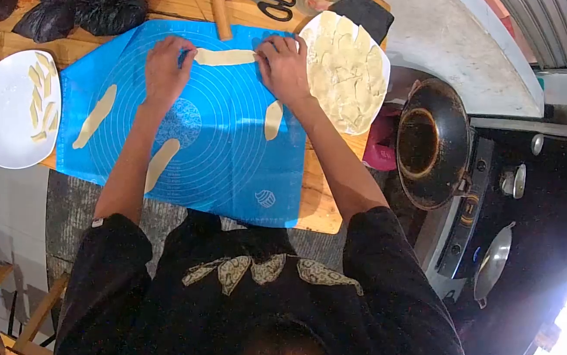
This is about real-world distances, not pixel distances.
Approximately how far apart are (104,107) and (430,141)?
3.633 ft

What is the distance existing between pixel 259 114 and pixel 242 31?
16.7 cm

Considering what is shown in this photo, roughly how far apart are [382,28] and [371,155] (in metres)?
0.635

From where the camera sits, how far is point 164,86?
0.370 metres

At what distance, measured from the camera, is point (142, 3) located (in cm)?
35.4

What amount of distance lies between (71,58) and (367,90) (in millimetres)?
609

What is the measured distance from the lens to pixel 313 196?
0.566 metres

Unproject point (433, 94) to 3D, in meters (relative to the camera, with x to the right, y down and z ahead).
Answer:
(0.630, -0.329, 0.942)

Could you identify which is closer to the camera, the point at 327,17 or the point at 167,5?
the point at 167,5

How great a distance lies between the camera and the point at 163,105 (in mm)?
374

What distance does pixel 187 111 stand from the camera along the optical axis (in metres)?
0.443

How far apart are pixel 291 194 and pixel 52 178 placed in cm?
125.6

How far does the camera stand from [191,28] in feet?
1.356

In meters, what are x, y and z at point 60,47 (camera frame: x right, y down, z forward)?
(-0.405, -0.240, 0.321)

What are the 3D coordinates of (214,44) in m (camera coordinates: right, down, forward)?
(-0.121, -0.242, 0.433)

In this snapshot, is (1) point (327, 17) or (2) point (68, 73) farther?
(1) point (327, 17)

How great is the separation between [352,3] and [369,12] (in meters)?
0.046

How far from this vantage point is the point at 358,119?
0.542m

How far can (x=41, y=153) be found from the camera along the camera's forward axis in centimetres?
34.1

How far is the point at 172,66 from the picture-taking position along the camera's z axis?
0.371m
